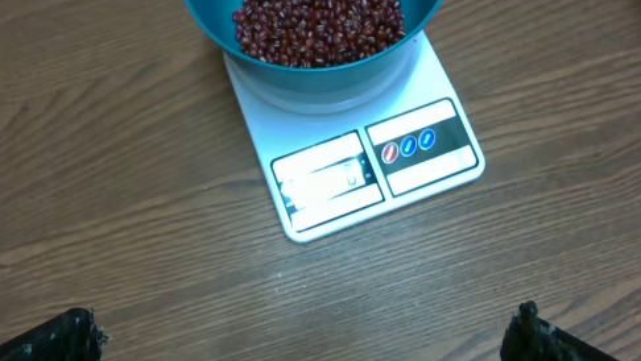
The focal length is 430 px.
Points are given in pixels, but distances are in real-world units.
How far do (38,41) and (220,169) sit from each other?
210mm

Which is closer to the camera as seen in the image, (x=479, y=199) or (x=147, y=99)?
(x=479, y=199)

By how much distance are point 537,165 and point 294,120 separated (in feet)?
0.604

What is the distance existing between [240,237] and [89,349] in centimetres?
22.4

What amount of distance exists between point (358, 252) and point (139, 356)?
0.170 m

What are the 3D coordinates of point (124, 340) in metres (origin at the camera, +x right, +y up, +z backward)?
(-0.138, -0.113, -0.295)

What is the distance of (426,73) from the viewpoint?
32.3 centimetres

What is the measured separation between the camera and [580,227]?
31.0cm

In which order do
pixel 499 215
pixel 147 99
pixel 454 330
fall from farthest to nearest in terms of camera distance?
pixel 147 99
pixel 499 215
pixel 454 330

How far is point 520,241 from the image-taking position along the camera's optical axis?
0.308 m

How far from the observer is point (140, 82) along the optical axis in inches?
13.94

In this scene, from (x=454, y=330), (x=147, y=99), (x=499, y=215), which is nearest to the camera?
(x=454, y=330)

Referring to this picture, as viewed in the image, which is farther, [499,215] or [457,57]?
[457,57]

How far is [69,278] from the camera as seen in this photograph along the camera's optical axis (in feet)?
1.012

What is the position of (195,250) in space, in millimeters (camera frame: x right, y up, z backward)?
(-92, -52, -312)

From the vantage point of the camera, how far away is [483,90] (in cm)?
34.2

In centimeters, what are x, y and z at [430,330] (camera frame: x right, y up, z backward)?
(7.5, -10.2, -29.3)

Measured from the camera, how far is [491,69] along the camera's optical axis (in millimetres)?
347

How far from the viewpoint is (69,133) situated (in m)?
0.342

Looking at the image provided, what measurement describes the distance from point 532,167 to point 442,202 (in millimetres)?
73

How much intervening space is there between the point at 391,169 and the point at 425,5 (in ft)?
0.360

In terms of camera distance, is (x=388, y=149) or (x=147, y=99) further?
(x=147, y=99)

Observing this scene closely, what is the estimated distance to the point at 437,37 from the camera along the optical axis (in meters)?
0.357
